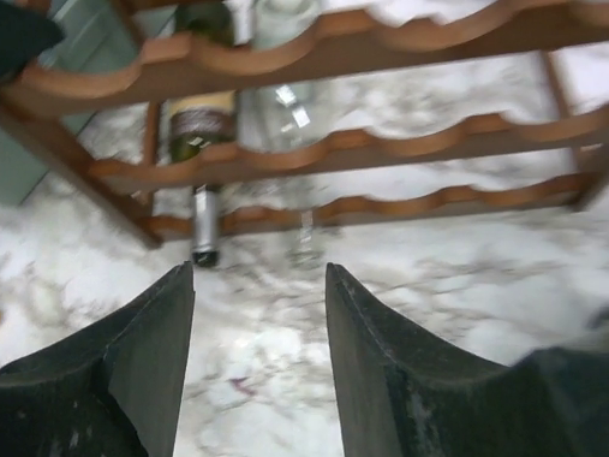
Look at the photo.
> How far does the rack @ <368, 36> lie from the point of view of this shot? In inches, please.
9.2 in
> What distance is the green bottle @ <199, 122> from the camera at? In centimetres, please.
44.3 cm
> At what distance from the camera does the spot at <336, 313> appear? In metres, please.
0.121 m
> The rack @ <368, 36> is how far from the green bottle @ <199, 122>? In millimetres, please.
247 mm
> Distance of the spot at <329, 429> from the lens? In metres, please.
0.409 m
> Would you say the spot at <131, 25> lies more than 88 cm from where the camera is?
no
